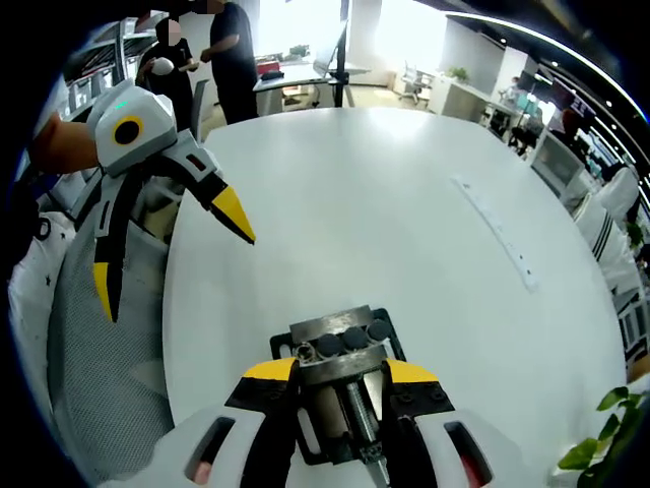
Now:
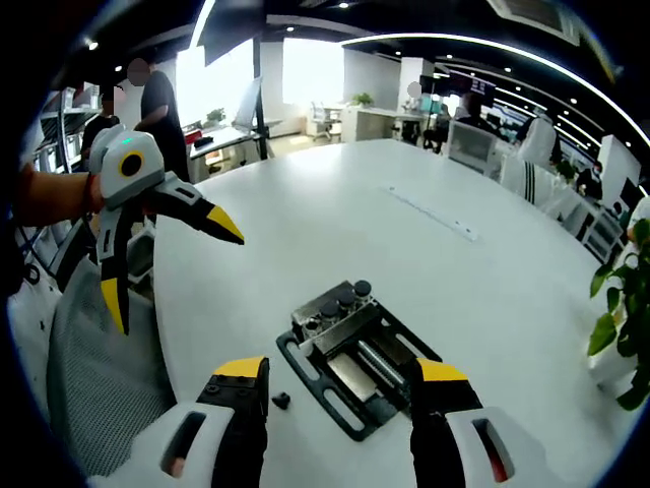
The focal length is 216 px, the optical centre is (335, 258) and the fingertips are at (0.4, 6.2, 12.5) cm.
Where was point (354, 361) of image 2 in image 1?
[337, 399]
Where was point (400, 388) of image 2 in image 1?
[369, 443]
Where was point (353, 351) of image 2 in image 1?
[341, 389]
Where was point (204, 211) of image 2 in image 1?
[212, 193]
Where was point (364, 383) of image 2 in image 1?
[337, 424]
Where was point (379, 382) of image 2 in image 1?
[352, 428]
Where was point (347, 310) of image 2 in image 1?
[351, 348]
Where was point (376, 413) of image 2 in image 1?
[335, 453]
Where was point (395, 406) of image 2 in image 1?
[353, 455]
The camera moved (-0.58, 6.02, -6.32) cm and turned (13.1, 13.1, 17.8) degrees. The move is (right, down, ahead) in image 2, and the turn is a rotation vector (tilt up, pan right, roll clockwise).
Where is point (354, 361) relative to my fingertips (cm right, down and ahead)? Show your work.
Match in image 1: (337, 399)
Lens distortion: too large to triangulate
Depth ~ 20.1 cm
Right of the camera ~ 2.0 cm
Down from the camera ~ 10.5 cm
From the fingertips = (right, down, depth) - fingertips = (2.0, 10.5, 20.1) - (0.4, 6.2, 12.5) = (1.6, 4.3, 7.6) cm
Would the fingertips close on that exact spot? no
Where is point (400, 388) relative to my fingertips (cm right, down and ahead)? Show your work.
Match in image 1: (369, 443)
Lens distortion: too large to triangulate
Depth ~ 16.9 cm
Right of the camera ~ 6.1 cm
Down from the camera ~ 12.2 cm
From the fingertips = (right, down, depth) - fingertips = (6.1, 12.2, 16.9) - (0.4, 6.2, 12.5) = (5.7, 6.0, 4.4) cm
Would the fingertips close on that exact spot? no
